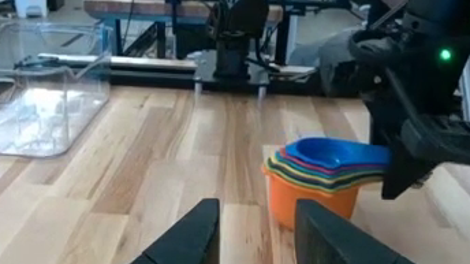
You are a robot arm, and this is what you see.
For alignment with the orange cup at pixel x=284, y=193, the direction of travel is right.
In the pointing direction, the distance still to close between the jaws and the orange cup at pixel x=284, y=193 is 244 mm.
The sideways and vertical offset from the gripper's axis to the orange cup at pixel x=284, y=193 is 42 mm to the right and 114 mm down.
